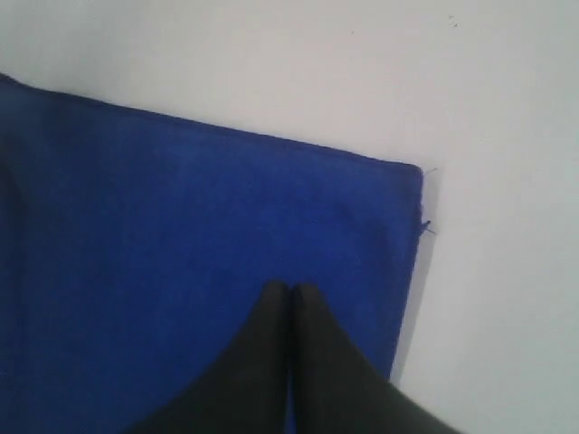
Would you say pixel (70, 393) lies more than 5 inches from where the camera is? Yes.
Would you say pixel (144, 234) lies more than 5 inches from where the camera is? Yes.
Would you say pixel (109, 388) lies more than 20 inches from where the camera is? No.
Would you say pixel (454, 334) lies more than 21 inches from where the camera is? No.
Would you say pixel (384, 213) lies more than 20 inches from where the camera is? No.
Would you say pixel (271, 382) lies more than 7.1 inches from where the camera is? No.
